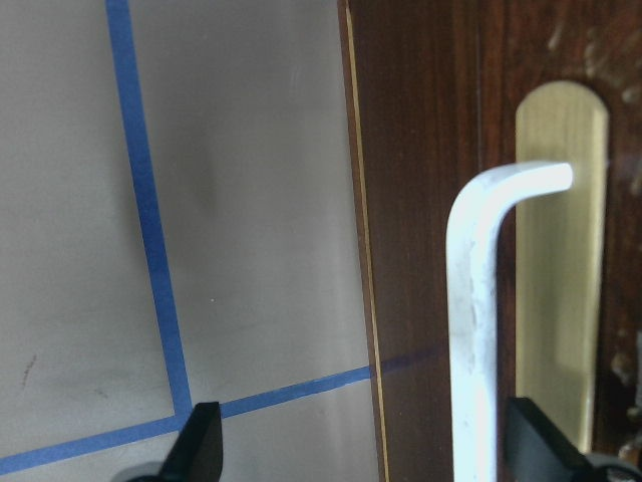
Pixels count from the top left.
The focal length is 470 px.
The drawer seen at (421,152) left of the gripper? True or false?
false
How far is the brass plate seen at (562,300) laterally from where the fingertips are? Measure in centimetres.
right: 5.6 centimetres
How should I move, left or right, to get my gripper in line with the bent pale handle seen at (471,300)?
right
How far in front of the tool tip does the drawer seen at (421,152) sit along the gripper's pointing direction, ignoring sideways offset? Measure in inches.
about 1.9 inches
